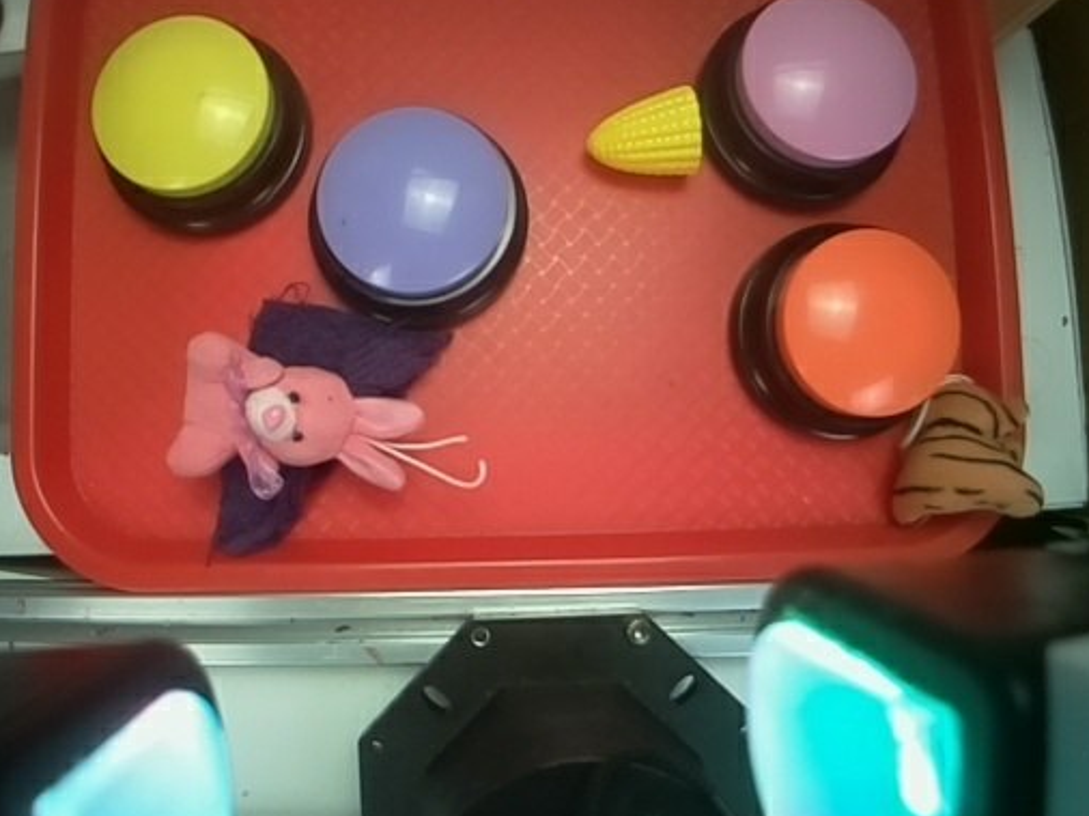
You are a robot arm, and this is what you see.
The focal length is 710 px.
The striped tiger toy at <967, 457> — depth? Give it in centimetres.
approx. 26.8 centimetres
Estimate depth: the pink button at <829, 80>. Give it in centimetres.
approx. 26.2 centimetres
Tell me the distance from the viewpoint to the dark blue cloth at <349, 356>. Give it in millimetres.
approx. 279 millimetres
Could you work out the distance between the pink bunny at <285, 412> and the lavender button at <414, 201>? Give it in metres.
approx. 0.090 metres
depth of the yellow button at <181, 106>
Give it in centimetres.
approx. 25.9 centimetres
